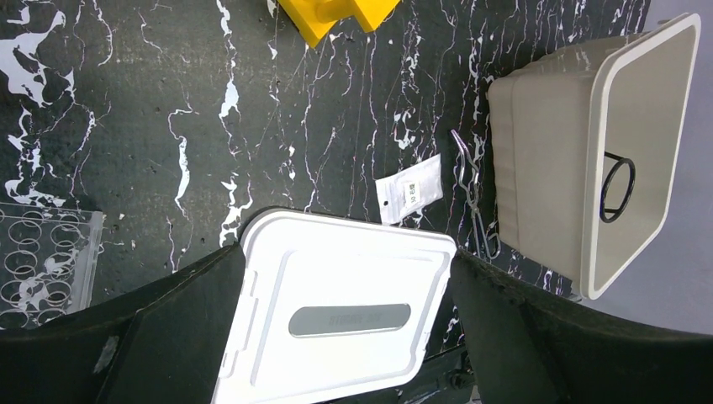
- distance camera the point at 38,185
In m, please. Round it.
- ~0.23 m.
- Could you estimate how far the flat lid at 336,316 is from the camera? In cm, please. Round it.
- ~39 cm.
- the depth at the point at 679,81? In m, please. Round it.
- ~0.43 m.
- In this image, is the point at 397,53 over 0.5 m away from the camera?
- No.
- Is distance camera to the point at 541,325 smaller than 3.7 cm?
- No.
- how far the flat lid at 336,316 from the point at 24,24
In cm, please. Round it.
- ~34 cm.
